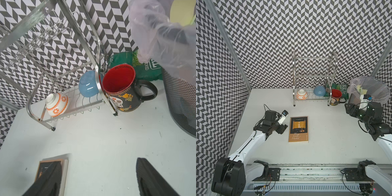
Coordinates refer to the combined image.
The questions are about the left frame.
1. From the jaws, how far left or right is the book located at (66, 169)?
2.8 in left
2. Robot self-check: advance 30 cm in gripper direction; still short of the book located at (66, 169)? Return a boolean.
false
